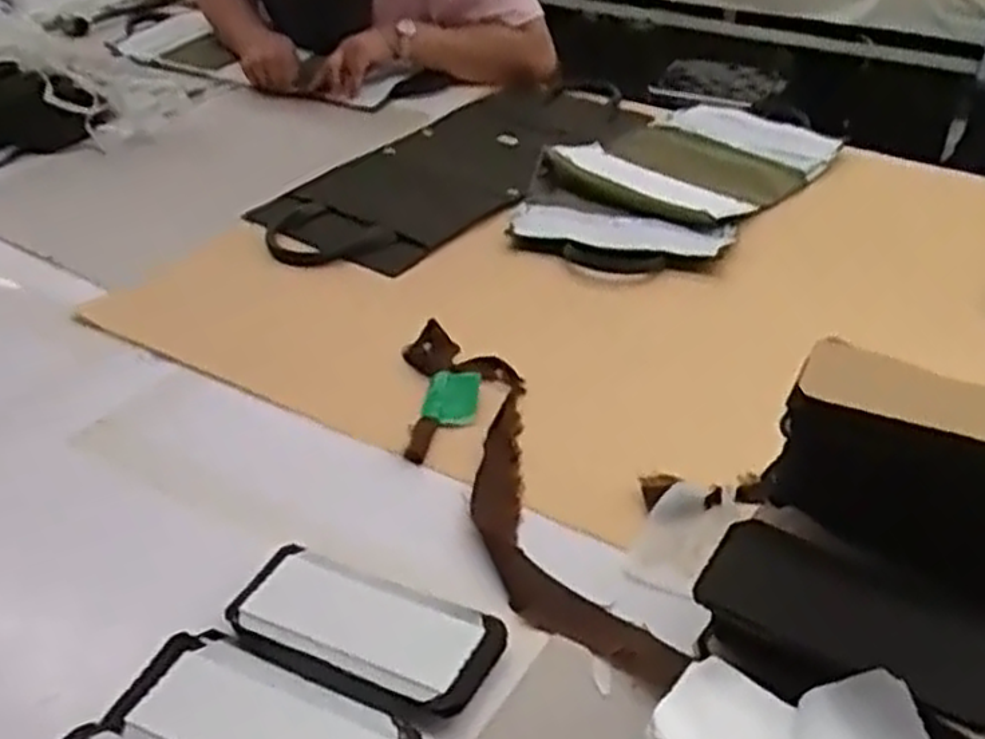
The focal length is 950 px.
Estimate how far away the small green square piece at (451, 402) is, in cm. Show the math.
Opposite edges: (423, 401), (478, 401)
Actual span ≈ 4.7 cm
Span in the image = 478 - 423 = 55 px
Depth = focal length * actual span / span in the image = 950 * 4.7 / 55 = 81.2 cm
